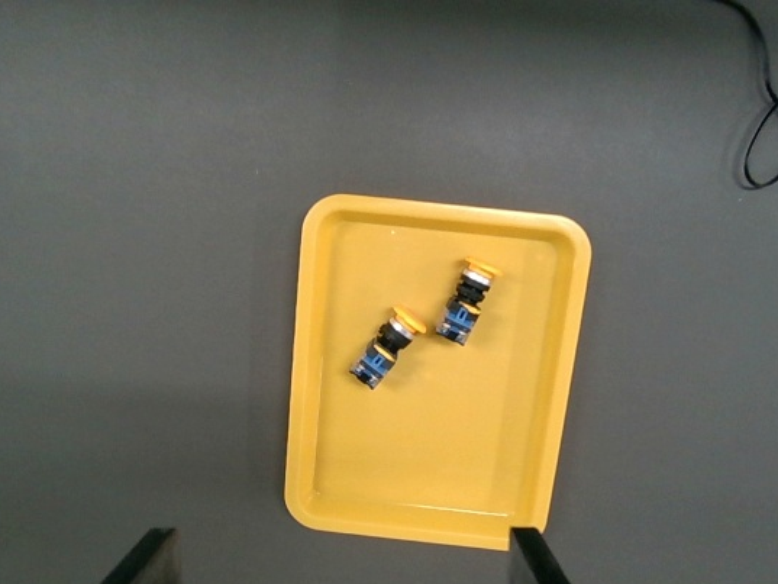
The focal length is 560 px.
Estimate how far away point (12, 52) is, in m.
0.53
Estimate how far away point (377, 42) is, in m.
0.51
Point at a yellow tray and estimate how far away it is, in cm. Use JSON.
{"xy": [442, 455], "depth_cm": 57.9}
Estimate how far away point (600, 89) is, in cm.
50.4
